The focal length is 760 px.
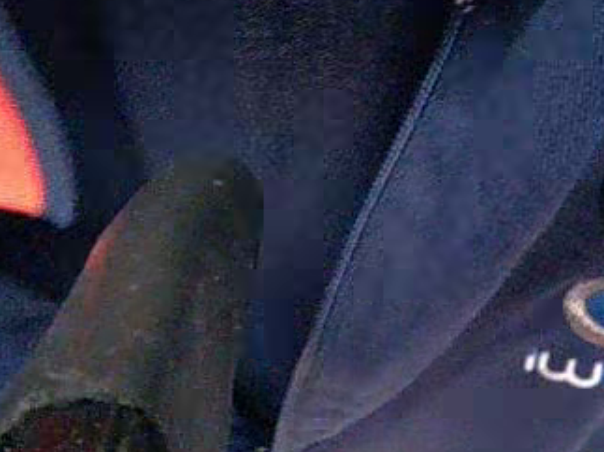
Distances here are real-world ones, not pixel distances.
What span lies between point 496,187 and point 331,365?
50 mm

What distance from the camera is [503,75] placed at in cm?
9.4

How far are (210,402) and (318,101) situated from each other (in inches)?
2.28

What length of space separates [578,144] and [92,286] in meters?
0.06

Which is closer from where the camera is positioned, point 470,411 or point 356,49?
point 356,49

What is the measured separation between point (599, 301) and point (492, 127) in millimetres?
54

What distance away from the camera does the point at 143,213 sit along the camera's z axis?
78mm

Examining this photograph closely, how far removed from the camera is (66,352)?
0.204 ft

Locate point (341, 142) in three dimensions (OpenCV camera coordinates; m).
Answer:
(0.006, -0.013, 0.118)

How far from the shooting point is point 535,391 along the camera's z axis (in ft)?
0.51

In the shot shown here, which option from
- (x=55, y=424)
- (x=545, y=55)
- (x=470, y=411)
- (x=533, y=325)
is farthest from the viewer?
(x=470, y=411)

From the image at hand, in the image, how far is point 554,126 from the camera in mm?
93

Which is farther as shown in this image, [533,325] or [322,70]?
[533,325]

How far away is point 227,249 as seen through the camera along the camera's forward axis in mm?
80

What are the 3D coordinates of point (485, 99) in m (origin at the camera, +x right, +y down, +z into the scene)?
(0.024, -0.017, 0.097)

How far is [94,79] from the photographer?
0.371ft

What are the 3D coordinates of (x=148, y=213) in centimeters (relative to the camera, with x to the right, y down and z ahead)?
(-1.5, -0.1, 7.8)

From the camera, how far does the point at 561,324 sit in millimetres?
142

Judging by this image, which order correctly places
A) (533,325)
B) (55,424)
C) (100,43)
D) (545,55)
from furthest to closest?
(533,325), (100,43), (545,55), (55,424)

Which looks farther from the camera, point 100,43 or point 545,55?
point 100,43

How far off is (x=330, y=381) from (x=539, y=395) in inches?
1.93

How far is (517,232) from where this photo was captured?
0.10m

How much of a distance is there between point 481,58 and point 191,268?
48 mm
